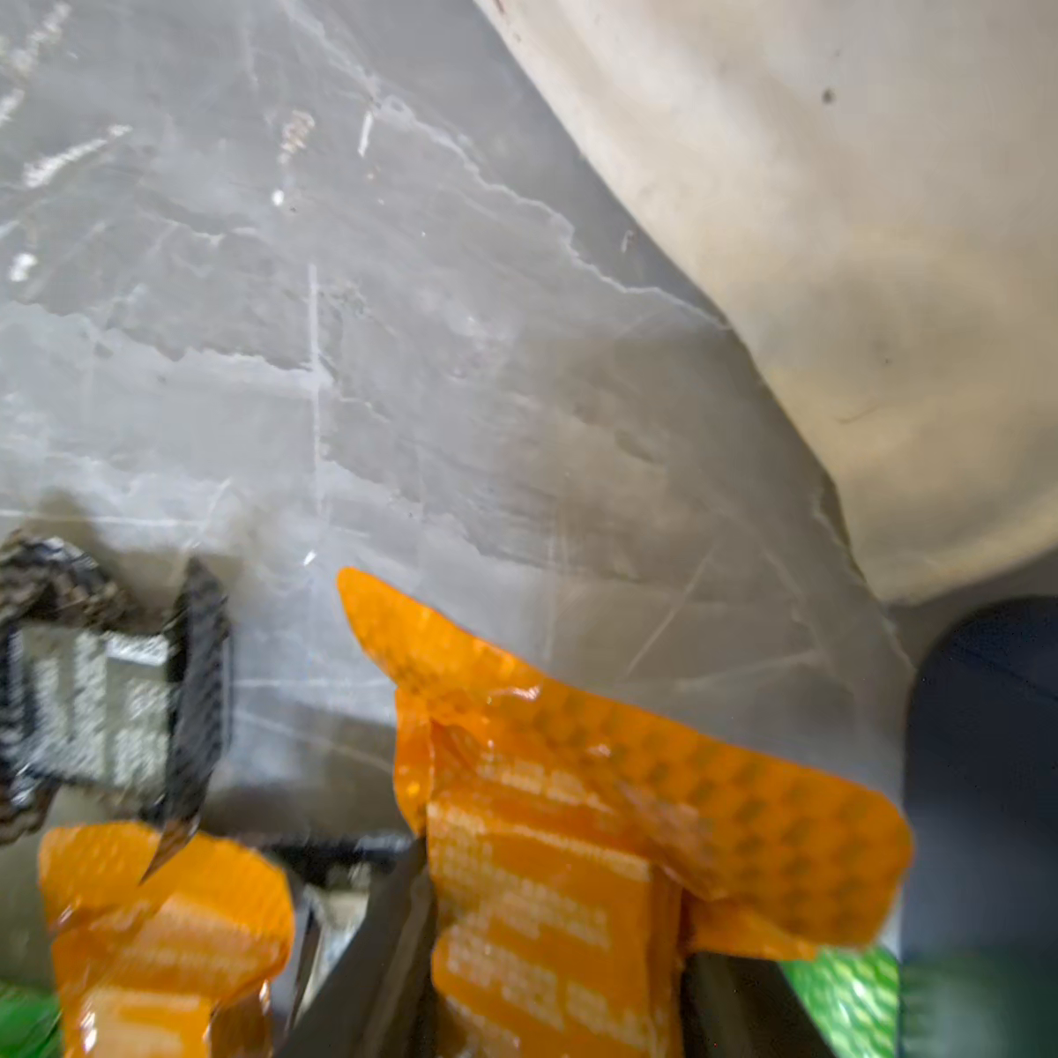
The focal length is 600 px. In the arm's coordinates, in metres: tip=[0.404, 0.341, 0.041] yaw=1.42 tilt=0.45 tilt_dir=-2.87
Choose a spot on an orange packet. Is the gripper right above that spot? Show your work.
Orange packet: at (597, 826)
Where the gripper would land: (543, 870)
Offset right in the image ≈ 0.012 m
Offset up in the image ≈ 0.023 m
Image right, in the arm's axes = (cos(yaw), sin(yaw)) = (cos(1.42), sin(1.42)) = (0.150, 0.989)
Image up, in the arm's axes = (-sin(yaw), cos(yaw)) = (-0.989, 0.150)
Move = offset right × image right + offset up × image up = 0.012 × (0.150, 0.989) + 0.023 × (-0.989, 0.150) = (-0.021, 0.015) m
New position = tip + move = (0.404, 0.341) + (-0.021, 0.015) = (0.383, 0.356) m
Distance to move = √((-0.021)² + 0.015²) = 0.026 m
Lined up (within 0.02 m)? 0.026 ≥ 0.02, so no
